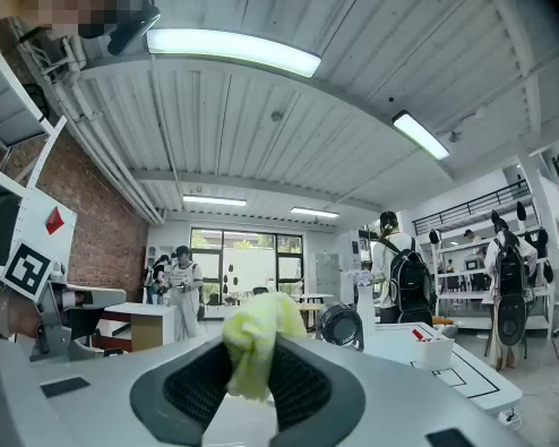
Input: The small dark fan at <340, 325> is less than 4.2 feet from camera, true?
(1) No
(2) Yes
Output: (2) Yes
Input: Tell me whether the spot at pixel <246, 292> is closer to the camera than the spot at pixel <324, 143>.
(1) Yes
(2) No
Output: (2) No
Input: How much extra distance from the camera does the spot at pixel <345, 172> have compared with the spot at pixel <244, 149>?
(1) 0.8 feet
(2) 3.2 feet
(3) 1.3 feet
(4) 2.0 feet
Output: (4) 2.0 feet
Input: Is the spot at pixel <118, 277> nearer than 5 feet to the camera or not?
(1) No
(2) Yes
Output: (1) No
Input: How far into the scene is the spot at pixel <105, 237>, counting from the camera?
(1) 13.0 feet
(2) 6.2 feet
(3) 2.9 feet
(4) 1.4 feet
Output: (2) 6.2 feet
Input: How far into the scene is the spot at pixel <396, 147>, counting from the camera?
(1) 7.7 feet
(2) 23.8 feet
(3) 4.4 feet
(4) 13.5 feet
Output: (1) 7.7 feet
